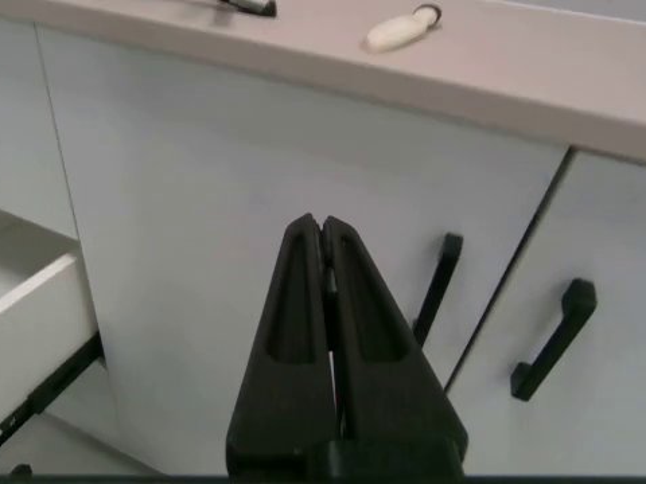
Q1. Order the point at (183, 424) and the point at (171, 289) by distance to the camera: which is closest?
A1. The point at (171, 289).

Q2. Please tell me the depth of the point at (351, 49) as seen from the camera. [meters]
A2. 0.271 m.

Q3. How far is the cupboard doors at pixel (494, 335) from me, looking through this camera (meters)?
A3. 0.361 m.

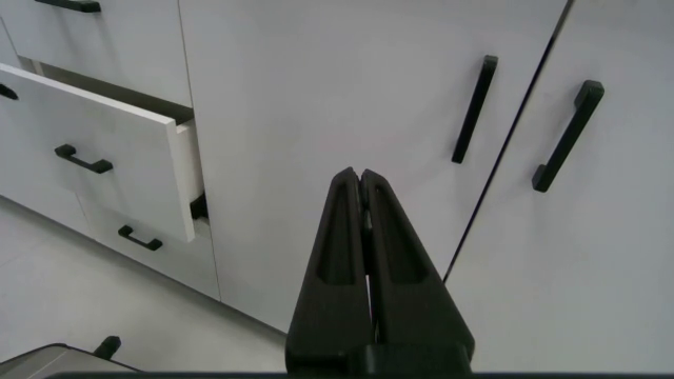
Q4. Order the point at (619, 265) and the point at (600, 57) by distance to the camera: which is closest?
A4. The point at (600, 57).

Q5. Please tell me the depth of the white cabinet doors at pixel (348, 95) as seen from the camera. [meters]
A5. 0.392 m.

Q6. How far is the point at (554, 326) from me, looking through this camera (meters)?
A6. 0.456 m.

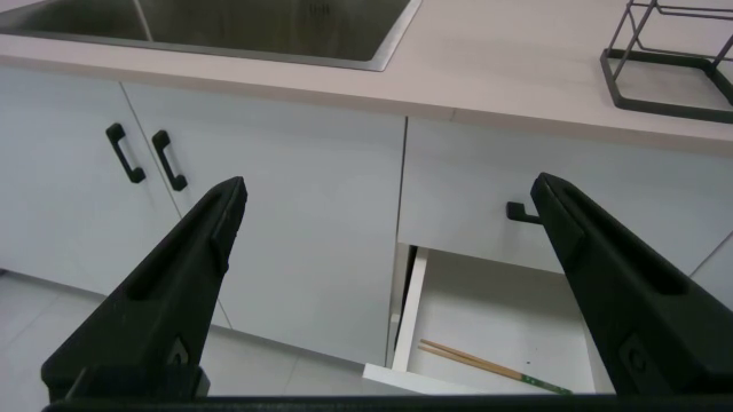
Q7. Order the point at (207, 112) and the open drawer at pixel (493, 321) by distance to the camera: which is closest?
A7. The point at (207, 112).

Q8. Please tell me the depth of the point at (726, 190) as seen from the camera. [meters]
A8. 0.393 m.

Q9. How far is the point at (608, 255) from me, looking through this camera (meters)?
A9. 0.092 m.

